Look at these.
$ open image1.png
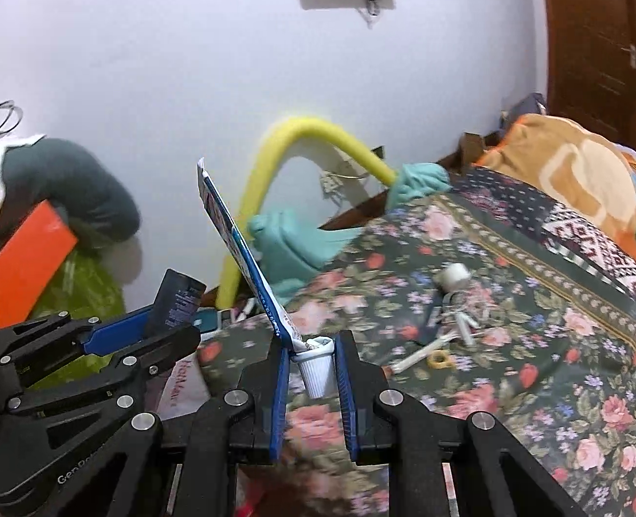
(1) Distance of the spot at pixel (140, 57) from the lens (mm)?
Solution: Approx. 532 mm
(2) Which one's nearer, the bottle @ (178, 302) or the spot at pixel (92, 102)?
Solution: The bottle @ (178, 302)
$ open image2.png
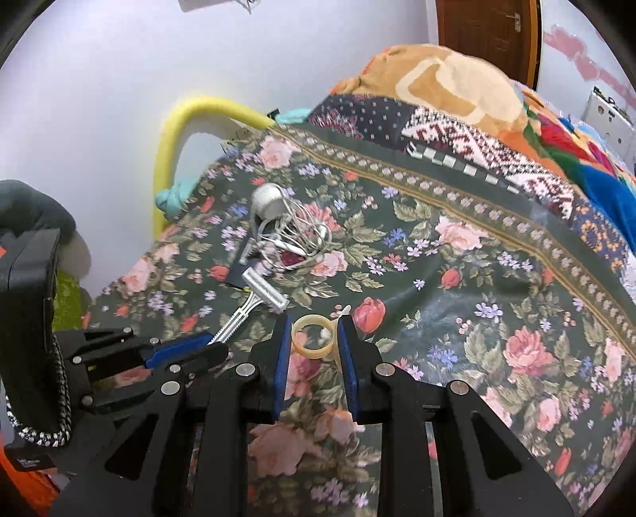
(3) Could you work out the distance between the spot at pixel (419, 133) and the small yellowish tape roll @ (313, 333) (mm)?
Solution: Approx. 288 mm
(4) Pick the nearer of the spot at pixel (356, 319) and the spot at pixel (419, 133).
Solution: The spot at pixel (356, 319)
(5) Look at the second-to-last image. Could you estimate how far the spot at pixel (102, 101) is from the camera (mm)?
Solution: Approx. 532 mm
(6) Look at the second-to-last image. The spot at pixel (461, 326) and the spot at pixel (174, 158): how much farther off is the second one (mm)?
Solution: Approx. 420 mm
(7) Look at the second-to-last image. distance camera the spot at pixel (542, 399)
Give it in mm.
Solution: Approx. 242 mm
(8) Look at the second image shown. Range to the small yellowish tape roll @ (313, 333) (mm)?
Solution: Approx. 177 mm
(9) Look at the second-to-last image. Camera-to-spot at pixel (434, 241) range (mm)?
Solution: Approx. 439 mm
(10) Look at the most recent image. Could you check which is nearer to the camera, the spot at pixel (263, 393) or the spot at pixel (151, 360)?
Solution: The spot at pixel (263, 393)
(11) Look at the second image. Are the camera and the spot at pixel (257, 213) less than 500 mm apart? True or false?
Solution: True
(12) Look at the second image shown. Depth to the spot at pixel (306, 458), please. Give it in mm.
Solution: Approx. 144 mm
